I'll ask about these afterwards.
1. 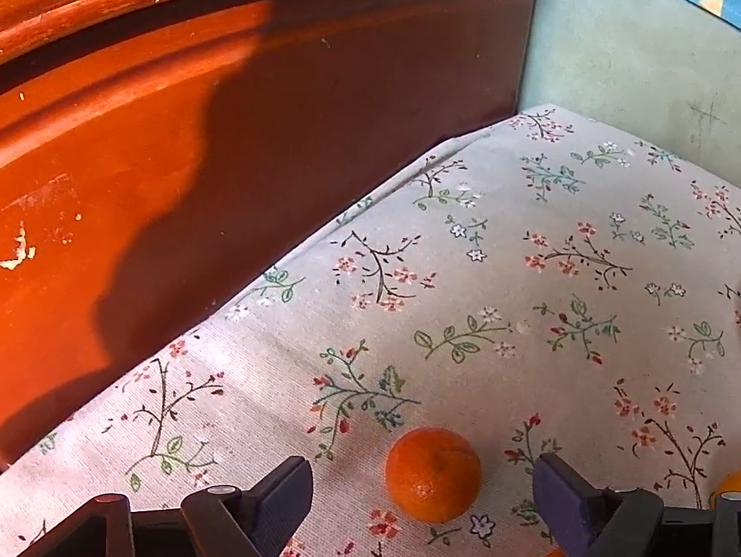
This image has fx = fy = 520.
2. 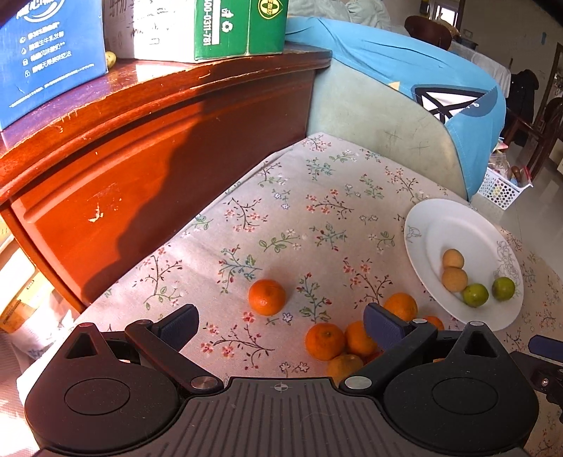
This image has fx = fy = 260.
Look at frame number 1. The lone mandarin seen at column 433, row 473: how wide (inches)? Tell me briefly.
About 1.3 inches.

